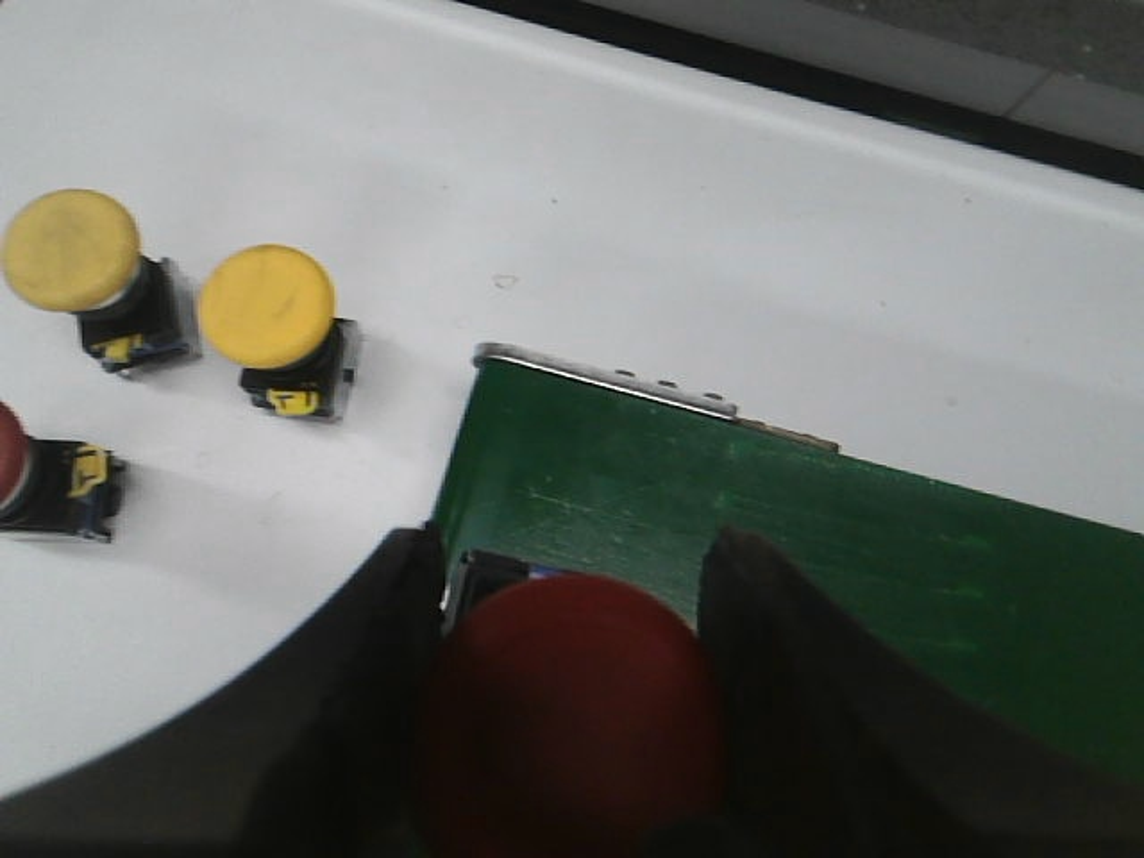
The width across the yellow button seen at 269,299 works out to 37mm.
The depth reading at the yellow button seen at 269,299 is 256mm.
